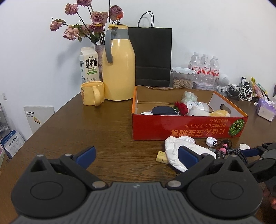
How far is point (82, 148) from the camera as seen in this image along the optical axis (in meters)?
0.271

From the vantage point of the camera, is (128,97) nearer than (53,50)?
Yes

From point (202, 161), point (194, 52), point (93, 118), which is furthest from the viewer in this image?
point (194, 52)

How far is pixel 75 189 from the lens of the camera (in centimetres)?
5.1

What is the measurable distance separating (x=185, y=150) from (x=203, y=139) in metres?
0.219

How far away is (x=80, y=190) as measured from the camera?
0.051 metres

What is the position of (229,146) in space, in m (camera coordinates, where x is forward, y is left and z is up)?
(0.268, -0.244, -0.082)

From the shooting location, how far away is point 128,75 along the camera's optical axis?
495 mm

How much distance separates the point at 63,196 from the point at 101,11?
83.3 cm

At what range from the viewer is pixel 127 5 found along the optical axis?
0.526m

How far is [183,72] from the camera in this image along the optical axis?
1.849 ft

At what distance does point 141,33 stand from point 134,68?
19.9cm

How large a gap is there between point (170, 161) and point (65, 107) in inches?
17.58

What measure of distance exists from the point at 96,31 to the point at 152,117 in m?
0.467

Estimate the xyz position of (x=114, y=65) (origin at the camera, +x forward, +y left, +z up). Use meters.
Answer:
(0.457, 0.085, 0.187)

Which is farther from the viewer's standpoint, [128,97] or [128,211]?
[128,97]

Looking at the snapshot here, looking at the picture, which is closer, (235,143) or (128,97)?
(235,143)

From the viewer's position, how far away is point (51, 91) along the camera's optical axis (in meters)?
0.794

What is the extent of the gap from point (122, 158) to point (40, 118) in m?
1.049

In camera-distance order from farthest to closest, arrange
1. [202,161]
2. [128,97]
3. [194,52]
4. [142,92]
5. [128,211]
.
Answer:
1. [194,52]
2. [128,97]
3. [142,92]
4. [202,161]
5. [128,211]

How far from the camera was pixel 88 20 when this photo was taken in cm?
57.3

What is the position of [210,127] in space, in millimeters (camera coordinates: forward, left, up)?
(279, -179, -31)

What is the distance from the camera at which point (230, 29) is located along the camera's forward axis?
523 mm
